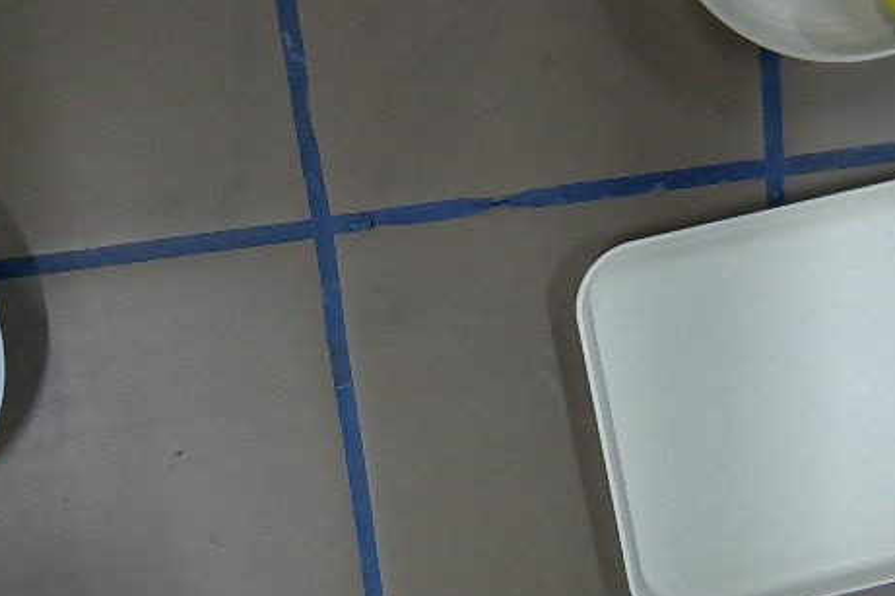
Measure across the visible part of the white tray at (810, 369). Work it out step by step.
Actual size ~ 22.4 cm
Edge pixels: (793, 206), (881, 582)
Apparent size = sqrt((881 - 793)**2 + (582 - 206)**2) = 386 px
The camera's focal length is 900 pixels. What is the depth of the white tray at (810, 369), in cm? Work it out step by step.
Distance = focal length * actual size / apparent size = 900 * 22.4 / 386 = 52.2 cm
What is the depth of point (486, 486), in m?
0.498
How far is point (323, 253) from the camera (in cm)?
47.0
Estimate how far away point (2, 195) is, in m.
0.457
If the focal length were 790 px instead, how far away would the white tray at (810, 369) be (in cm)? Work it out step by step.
Distance = focal length * actual size / apparent size = 790 * 22.4 / 386 = 45.8 cm
